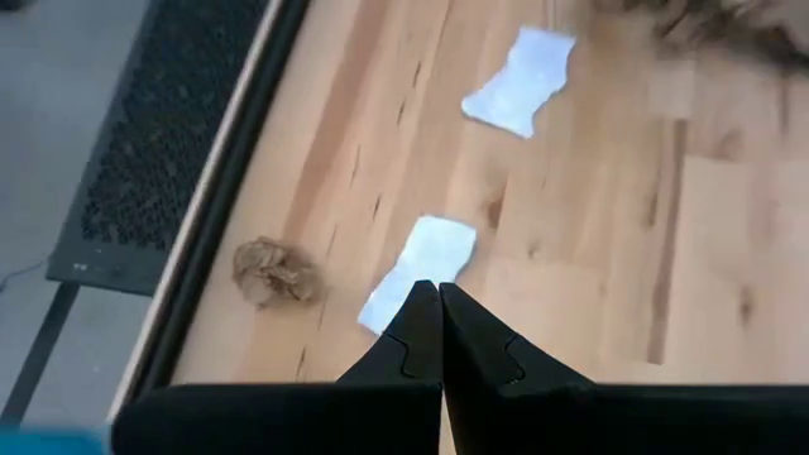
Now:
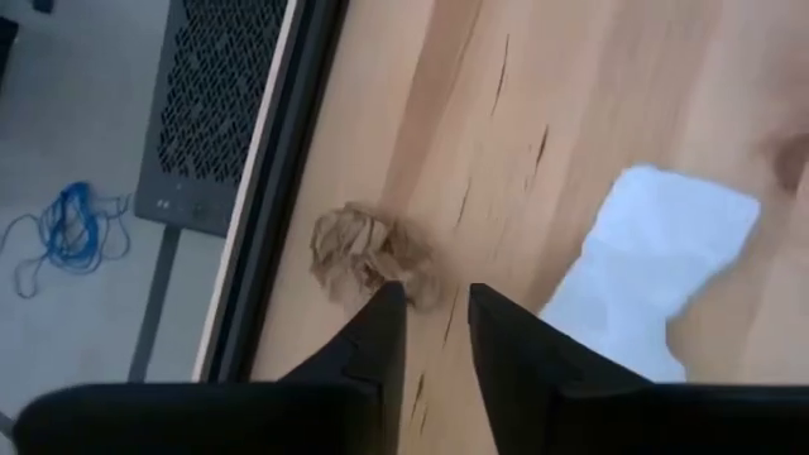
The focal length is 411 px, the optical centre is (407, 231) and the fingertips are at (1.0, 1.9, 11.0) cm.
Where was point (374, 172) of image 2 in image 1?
[277, 219]
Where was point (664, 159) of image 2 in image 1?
[438, 212]
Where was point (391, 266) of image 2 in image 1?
[286, 274]
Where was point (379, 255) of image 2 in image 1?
[278, 267]
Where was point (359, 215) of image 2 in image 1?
[266, 245]
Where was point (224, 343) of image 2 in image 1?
[158, 343]
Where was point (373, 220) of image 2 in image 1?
[275, 247]
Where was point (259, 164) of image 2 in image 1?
[201, 211]
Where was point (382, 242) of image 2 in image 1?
[280, 259]
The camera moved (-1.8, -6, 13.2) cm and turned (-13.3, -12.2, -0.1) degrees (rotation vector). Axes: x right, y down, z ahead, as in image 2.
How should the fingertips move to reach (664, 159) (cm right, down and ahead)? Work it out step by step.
Same point in image 1: (438, 212)
Lens distortion: small
Corrected for the turn = (438, 212) rotated by (13.3, 12.2, 0.1) degrees = (533, 110)
Shift in x = 533 − 664 = -131 px
Pixels from centre = 533 − 407 = 126 px
Depth = (focal length × move right − pixels from centre × move ahead) ÷ shift = (411 × (-1.8) − 126 × 13.2) ÷ (-131) = (-739.8 − 1663.2) ÷ (-131) = -2403 ÷ (-131) = 18.3 cm
Right of the camera ≈ 11.6 cm
Down from the camera ≈ -3.2 cm
From the fingertips = (right, down, depth) − fingertips = (11.6, -3.2, 18.3) − (1.0, 1.9, 11.0) = (10.6, -5.1, 7.3) cm
Between the fingers? no
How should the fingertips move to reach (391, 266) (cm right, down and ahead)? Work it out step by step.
Same point in image 1: (286, 274)
Lens distortion: small
Corrected for the turn = (286, 274) rotated by (13.3, 12.2, 0.1) degrees = (377, 178)
Shift in y = 178 − 266 = -88 px
Pixels from centre = 178 − 231 = -53 px
Depth = (focal length × move down − pixels from centre × move ahead) ÷ shift = (411 × (-6) − (-53) × 13.2) ÷ (-88) = (-2466 − (-699.6)) ÷ (-88) = -1766.4 ÷ (-88) = 20.1 cm
Right of the camera = (x − centre x) × depth ÷ focal length = (391 − 407) × 20.1 ÷ 411 = -0.8 cm
Down from the camera = (y − centre y) × depth ÷ focal length = (266 − 231) × 20.1 ÷ 411 = 1.7 cm
From the fingertips = (right, down, depth) − fingertips = (-0.8, 1.7, 20.1) − (1.0, 1.9, 11.0) = (-1.8, -0.2, 9.1) cm
Between the fingers? no
